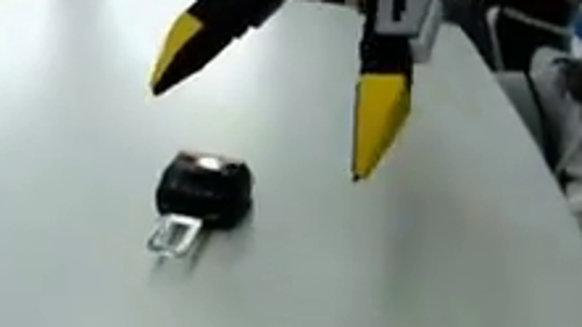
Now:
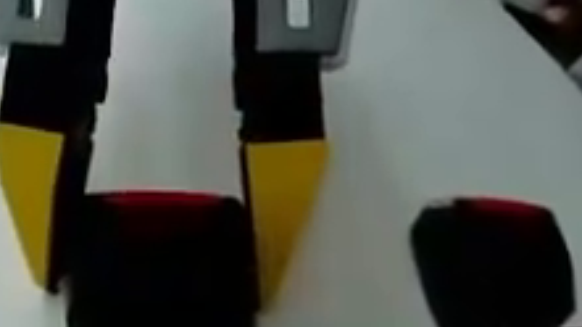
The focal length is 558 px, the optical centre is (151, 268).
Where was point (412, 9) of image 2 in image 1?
[455, 164]
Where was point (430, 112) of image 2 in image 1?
[411, 259]
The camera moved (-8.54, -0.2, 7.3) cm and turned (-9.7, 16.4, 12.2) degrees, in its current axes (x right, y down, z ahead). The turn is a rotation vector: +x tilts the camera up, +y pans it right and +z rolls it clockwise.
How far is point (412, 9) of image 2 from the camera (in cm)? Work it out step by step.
Match in image 1: (455, 164)
Lens distortion: too large to triangulate
Estimated depth ~ 31.4 cm
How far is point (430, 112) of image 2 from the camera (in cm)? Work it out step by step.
Match in image 1: (411, 259)
Lens distortion: too large to triangulate
Estimated depth ~ 24.1 cm
